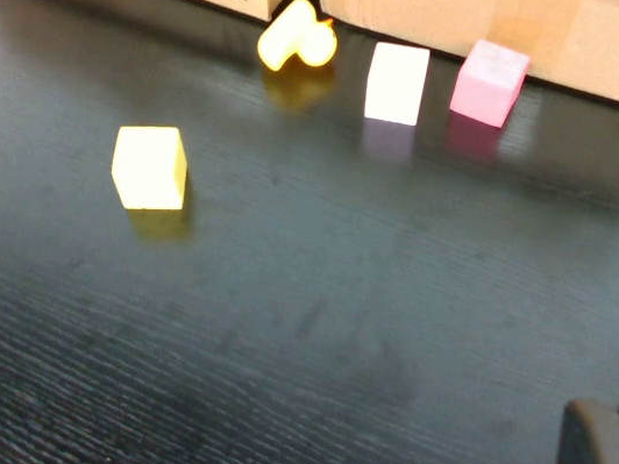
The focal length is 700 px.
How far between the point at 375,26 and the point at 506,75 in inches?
4.48

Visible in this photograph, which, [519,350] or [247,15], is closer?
[519,350]

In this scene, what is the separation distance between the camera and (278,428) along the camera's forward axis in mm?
360

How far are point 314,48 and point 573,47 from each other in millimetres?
173

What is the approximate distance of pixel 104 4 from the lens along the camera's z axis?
543mm

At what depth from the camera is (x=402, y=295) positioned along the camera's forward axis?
0.407 meters

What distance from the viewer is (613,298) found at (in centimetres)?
40.9

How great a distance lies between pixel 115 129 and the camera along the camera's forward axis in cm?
47.4

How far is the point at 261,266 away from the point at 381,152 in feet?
0.386

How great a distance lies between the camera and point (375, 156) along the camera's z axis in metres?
0.467

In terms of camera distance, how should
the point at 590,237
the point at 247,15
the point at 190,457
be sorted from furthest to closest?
the point at 247,15 > the point at 590,237 > the point at 190,457

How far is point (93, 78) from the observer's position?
0.499m

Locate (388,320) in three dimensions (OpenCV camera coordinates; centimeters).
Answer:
(4.5, 5.0, 39.8)

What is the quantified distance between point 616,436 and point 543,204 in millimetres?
369

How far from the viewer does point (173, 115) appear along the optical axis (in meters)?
0.482

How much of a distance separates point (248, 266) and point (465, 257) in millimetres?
131

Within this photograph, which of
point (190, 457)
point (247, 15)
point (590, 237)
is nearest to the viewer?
point (190, 457)

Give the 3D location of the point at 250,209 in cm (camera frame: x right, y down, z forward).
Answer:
(-3.6, -1.4, 43.9)

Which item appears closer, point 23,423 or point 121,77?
point 23,423

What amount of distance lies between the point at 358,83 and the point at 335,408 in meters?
0.243

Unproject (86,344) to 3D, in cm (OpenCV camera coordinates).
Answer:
(-12.0, 6.1, 38.5)

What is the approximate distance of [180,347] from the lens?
385mm

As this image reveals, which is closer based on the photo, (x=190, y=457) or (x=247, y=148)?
(x=190, y=457)
